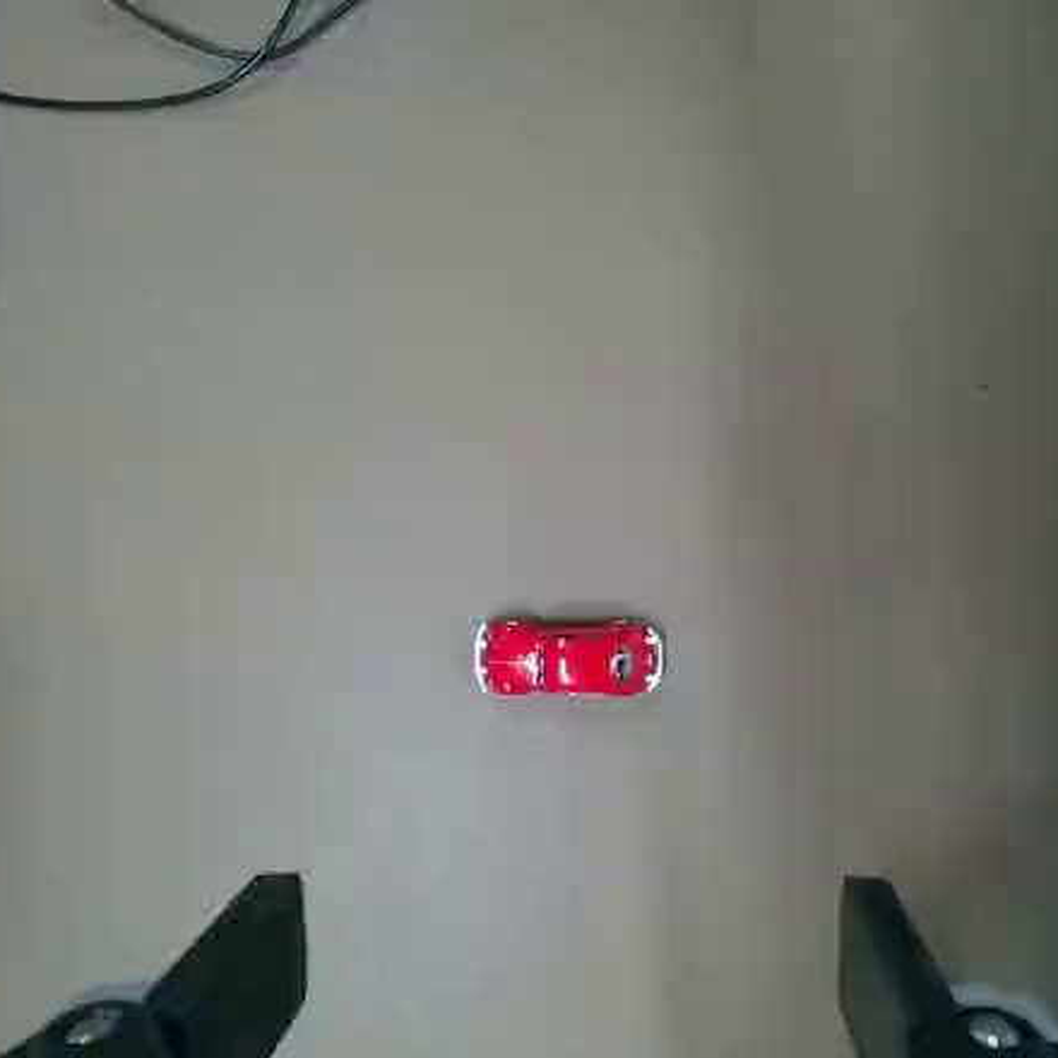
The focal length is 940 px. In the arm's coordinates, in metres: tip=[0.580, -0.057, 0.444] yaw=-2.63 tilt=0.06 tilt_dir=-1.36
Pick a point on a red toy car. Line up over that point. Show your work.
Red toy car: pixel (578, 660)
Going straight down, the gripper lands at: (613, 621)
Offset right in the image ≈ -0.021 m
Offset up in the image ≈ -0.021 m
Image right, in the arm's axes = (cos(yaw), sin(yaw)) = (cos(-2.63), sin(-2.63)) = (-0.872, -0.490)
Image up, in the arm's axes = (-sin(yaw), cos(yaw)) = (0.490, -0.872)
Move = offset right · image right + offset up · image up = -0.021 · (-0.872, -0.490) + (-0.021) · (0.490, -0.872) = (0.008, 0.029) m
Target = tip + move = (0.580, -0.057) + (0.008, 0.029) = (0.588, -0.028) m
Distance to move = √(0.008² + 0.029²) = 0.030 m
Lined up to begin with (within 0.02 m)? 0.030 ≥ 0.02, so no
